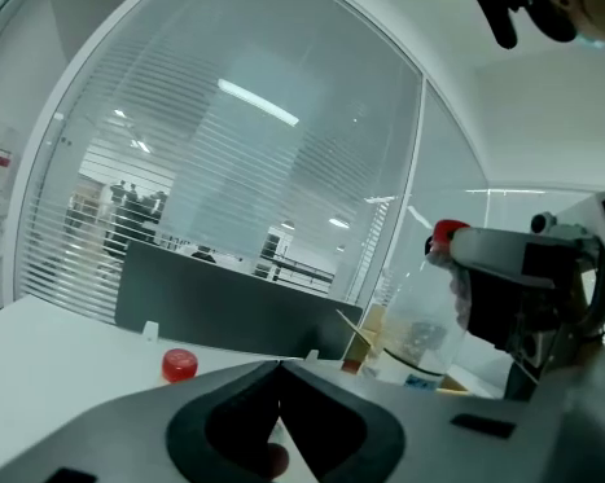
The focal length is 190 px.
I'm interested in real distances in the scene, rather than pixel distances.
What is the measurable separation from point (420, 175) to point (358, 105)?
47.0 cm

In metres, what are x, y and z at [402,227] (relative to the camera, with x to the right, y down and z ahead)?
(0.460, -0.071, 0.870)

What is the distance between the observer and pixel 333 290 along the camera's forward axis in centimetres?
75.0

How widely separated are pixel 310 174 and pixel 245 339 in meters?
0.574

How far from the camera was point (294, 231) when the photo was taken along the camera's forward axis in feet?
2.131

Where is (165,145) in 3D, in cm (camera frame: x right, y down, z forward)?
(-36.5, -27.5, 43.5)

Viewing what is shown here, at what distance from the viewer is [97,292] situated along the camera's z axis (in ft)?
1.131

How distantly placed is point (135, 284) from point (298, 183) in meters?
0.561

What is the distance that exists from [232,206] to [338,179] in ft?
1.282

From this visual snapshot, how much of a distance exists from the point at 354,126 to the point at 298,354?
876 mm

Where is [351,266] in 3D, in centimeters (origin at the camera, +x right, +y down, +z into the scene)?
(20.0, 9.7, 78.0)

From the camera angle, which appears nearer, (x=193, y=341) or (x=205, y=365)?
(x=205, y=365)

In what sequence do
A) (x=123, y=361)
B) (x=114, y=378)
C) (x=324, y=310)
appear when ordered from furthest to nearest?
(x=324, y=310), (x=123, y=361), (x=114, y=378)

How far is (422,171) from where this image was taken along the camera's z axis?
934mm

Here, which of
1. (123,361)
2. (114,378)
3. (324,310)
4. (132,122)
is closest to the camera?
(114,378)

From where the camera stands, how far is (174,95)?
42.1 cm

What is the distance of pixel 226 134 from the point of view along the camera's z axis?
0.514 meters

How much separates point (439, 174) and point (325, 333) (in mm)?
1089

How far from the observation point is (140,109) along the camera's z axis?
1.249 ft

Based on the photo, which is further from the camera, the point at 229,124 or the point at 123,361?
the point at 229,124

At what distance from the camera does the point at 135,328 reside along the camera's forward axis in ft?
1.206

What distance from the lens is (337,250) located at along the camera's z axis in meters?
0.738
